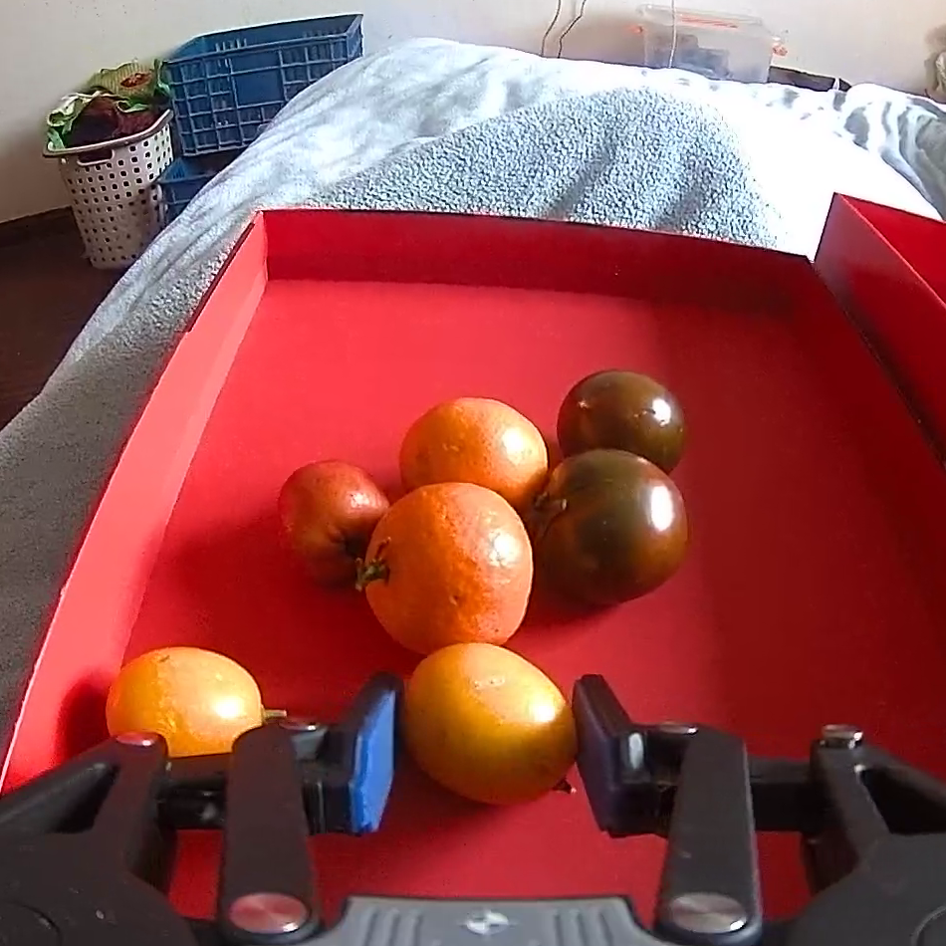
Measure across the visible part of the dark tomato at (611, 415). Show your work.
True span ≈ 3.6 cm
Opposite edges: (561, 407), (684, 427)
Span in the image = √((684 - 561)² + (427 - 407)²) = 125 px
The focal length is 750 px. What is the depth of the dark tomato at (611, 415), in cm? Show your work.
Depth = focal length × true span / span in the image = 750 × 3.6 / 125 = 21.6 cm
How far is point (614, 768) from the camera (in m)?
0.10
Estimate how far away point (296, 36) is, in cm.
150.9
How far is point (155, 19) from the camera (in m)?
1.47
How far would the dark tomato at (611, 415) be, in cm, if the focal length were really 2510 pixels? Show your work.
Depth = focal length × true span / span in the image = 2510 × 3.6 / 125 = 72.3 cm
